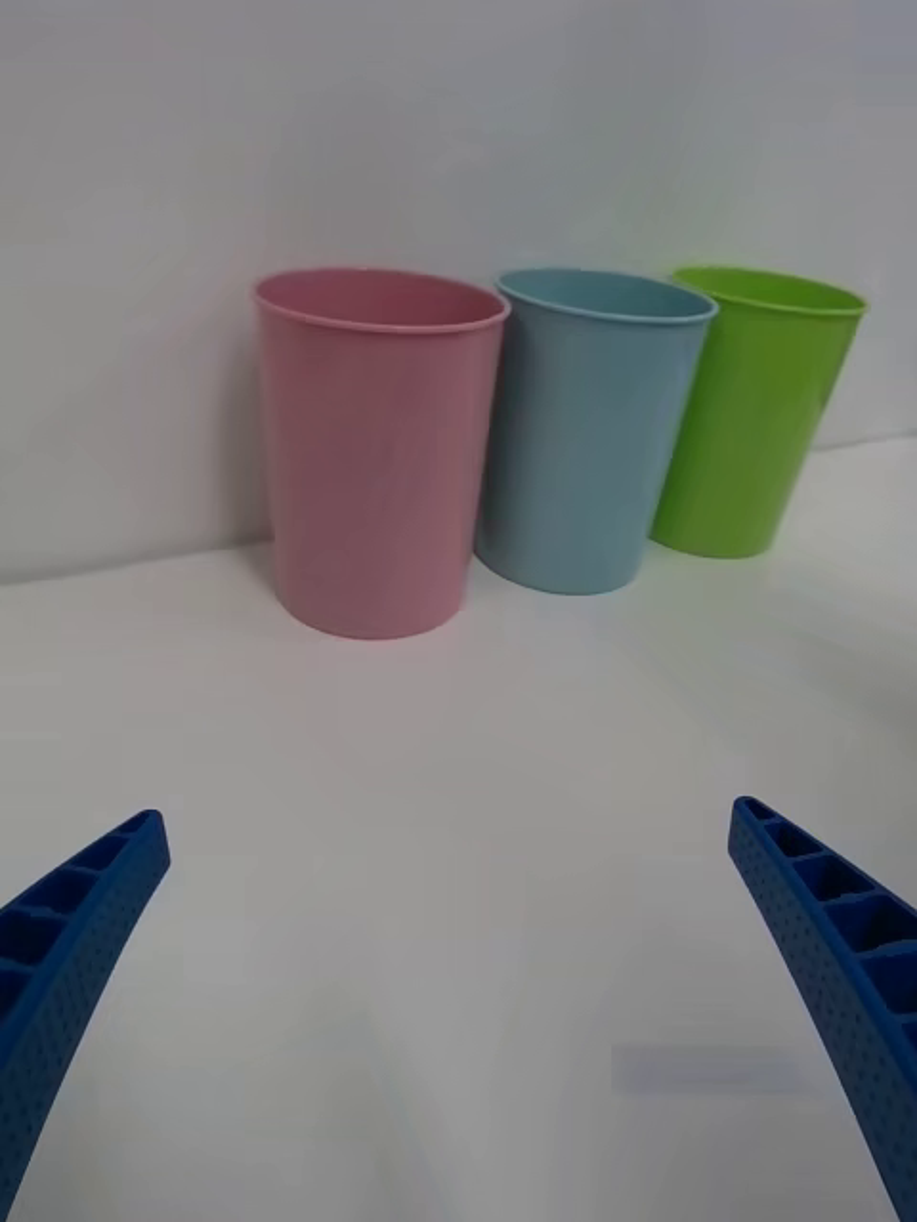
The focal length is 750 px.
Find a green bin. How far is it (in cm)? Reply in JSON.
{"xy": [753, 413], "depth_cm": 61.7}
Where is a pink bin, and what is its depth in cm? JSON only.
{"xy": [373, 461], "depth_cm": 47.0}
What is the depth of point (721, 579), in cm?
67.0
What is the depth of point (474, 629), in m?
0.574
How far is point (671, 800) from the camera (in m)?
0.438
